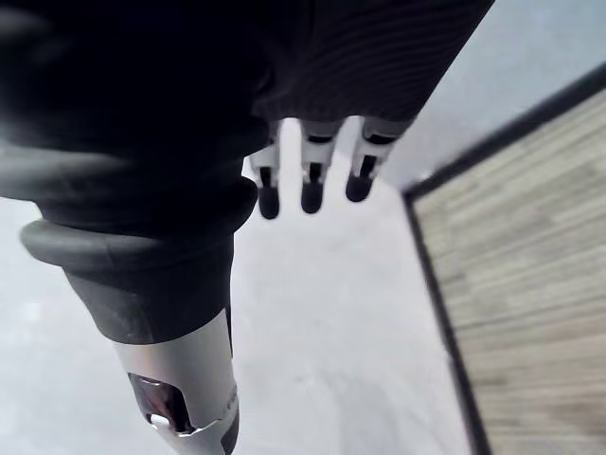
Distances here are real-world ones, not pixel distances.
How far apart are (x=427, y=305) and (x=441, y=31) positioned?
0.67 meters

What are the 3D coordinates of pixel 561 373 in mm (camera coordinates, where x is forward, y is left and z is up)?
(472, -445, -222)

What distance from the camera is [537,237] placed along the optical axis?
1.836ft

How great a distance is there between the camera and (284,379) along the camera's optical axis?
381mm

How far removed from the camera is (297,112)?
8.3cm

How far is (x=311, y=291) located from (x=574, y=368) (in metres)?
0.45

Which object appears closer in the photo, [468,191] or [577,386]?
[577,386]

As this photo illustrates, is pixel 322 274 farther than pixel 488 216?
No

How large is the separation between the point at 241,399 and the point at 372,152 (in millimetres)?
326

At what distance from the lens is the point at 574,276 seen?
49.5 cm

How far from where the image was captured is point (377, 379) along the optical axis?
1.539 ft

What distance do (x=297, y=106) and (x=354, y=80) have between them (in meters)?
0.02

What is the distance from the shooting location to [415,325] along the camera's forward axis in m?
0.58

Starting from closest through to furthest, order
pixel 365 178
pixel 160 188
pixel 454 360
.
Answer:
pixel 160 188, pixel 365 178, pixel 454 360

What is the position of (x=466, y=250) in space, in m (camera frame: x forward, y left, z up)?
(0.674, -0.402, -0.025)

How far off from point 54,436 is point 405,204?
81.8cm

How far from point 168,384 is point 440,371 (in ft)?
2.04

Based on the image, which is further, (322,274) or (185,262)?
(322,274)

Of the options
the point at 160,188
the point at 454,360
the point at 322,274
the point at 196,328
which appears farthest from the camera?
the point at 454,360

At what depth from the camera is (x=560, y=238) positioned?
0.53m

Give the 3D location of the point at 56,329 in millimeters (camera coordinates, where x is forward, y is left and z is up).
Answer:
(273, 229, -86)

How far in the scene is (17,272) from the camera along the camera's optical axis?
0.902ft

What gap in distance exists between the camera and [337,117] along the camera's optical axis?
0.288ft
